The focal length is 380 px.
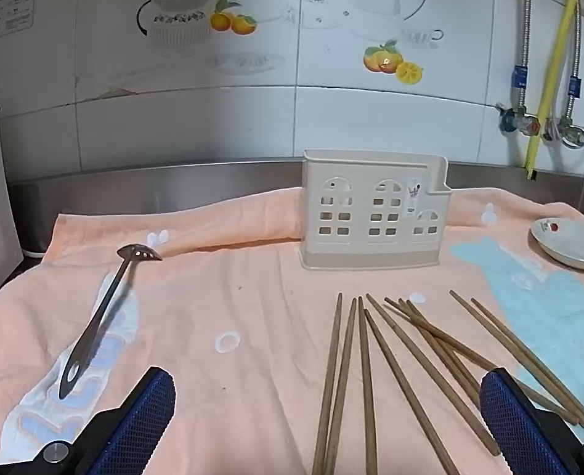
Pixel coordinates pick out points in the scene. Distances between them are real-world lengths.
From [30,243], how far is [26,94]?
0.764 feet

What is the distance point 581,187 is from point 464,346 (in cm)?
60.2

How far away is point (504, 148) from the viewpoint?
0.61 meters

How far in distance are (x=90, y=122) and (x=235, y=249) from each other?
294 mm

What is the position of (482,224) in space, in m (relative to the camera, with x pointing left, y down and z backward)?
(-0.337, -0.027, -0.616)

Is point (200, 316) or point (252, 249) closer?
point (200, 316)

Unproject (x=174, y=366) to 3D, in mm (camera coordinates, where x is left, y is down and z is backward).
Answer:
(105, 111, -308)

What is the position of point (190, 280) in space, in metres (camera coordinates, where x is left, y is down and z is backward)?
(0.123, 0.049, -0.444)

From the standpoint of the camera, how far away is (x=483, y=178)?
0.60 meters

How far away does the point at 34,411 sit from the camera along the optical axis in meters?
0.24

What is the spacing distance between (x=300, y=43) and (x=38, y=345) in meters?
0.50

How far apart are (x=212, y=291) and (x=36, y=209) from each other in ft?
1.10

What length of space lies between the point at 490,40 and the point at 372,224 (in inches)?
16.02

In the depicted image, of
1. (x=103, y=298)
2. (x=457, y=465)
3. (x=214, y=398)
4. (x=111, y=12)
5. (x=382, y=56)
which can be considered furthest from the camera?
(x=382, y=56)

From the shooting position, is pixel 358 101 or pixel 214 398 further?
pixel 358 101

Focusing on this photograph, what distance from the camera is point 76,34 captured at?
1.412 ft

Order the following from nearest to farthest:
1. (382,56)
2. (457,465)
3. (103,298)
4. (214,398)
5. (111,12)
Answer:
(457,465) < (214,398) < (103,298) < (111,12) < (382,56)

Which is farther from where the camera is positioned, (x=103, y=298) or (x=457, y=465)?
(x=103, y=298)

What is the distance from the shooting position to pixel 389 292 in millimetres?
430

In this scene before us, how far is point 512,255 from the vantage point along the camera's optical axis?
0.53 m

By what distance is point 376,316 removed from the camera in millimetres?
386

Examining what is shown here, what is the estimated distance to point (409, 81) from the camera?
541mm

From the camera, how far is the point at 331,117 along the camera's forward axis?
549mm
